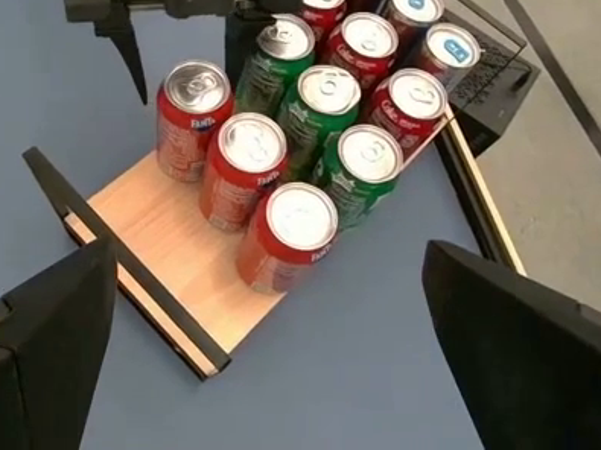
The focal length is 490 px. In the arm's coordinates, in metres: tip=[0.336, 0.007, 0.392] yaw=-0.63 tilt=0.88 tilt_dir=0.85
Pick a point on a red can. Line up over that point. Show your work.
Red can: at (195, 99)
Going straight down, the gripper lands at: (191, 410)
Gap right in the picture: about -0.014 m
Gap up in the picture: about 0.228 m
Picture right, in the arm's axes = (cos(yaw), sin(yaw)) = (cos(-0.63), sin(-0.63)) = (0.808, -0.589)
Picture up, in the arm's axes = (-sin(yaw), cos(yaw)) = (0.589, 0.808)
Move = gap right * picture right + gap up * picture up = -0.014 * (0.808, -0.589) + 0.228 * (0.589, 0.808) = (0.123, 0.192) m
Goal = tip + move = (0.336, 0.007) + (0.123, 0.192) = (0.459, 0.199) m
Distance to move = sqrt(0.123^2 + 0.192^2) = 0.228 m
Already lined up (within 0.02 m)? 0.228 >= 0.02, so no
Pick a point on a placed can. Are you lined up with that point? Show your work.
Placed can: at (320, 107)
Going straight down, the gripper lands at: (191, 410)
Gap right in the picture: about 0.089 m
Gap up in the picture: about 0.218 m
Picture right, in the arm's axes = (cos(yaw), sin(yaw)) = (cos(-0.63), sin(-0.63)) = (0.808, -0.589)
Picture up, in the arm's axes = (-sin(yaw), cos(yaw)) = (0.589, 0.808)
Move = gap right * picture right + gap up * picture up = 0.089 * (0.808, -0.589) + 0.218 * (0.589, 0.808) = (0.200, 0.124) m
Goal = tip + move = (0.336, 0.007) + (0.200, 0.124) = (0.536, 0.131) m
Distance to move = sqrt(0.200^2 + 0.124^2) = 0.235 m
Lined up (within 0.02 m)? 0.235 >= 0.02, so no
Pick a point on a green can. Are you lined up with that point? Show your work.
Green can: at (361, 163)
Going straight down, the gripper lands at: (191, 410)
Gap right in the picture: about 0.119 m
Gap up in the picture: about 0.167 m
Picture right, in the arm's axes = (cos(yaw), sin(yaw)) = (cos(-0.63), sin(-0.63)) = (0.808, -0.589)
Picture up, in the arm's axes = (-sin(yaw), cos(yaw)) = (0.589, 0.808)
Move = gap right * picture right + gap up * picture up = 0.119 * (0.808, -0.589) + 0.167 * (0.589, 0.808) = (0.195, 0.065) m
Goal = tip + move = (0.336, 0.007) + (0.195, 0.065) = (0.531, 0.072) m
Distance to move = sqrt(0.195^2 + 0.065^2) = 0.206 m
Lined up (within 0.02 m)? 0.206 >= 0.02, so no
